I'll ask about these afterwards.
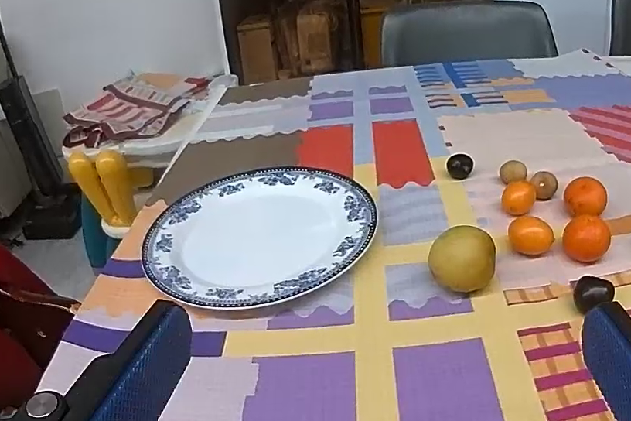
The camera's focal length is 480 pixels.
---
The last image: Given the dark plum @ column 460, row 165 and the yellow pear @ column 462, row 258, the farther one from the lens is the dark plum.
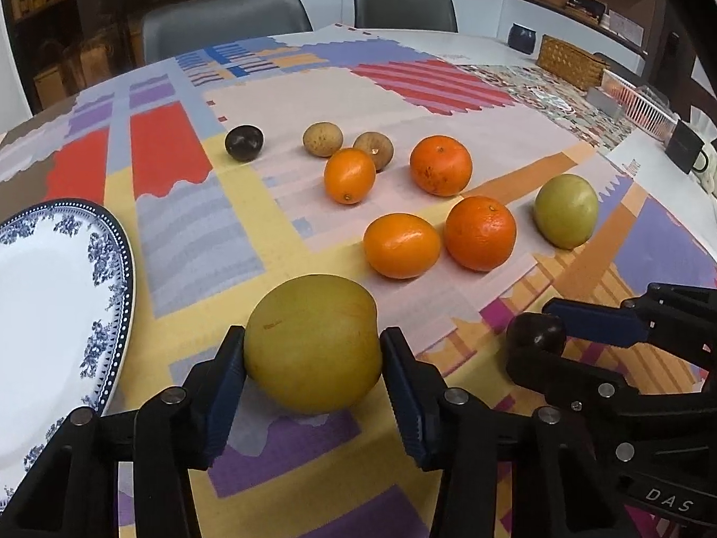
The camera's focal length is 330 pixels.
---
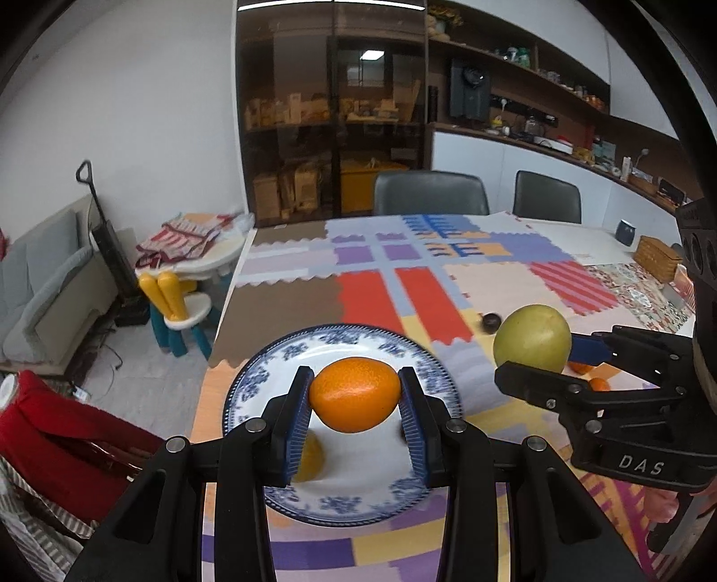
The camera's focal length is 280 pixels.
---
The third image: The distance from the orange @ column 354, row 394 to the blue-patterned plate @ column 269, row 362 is 20.5 centimetres.
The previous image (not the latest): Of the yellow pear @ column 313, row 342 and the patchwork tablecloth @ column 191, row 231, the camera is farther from the patchwork tablecloth.
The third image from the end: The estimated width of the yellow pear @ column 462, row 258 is 4.9 centimetres.
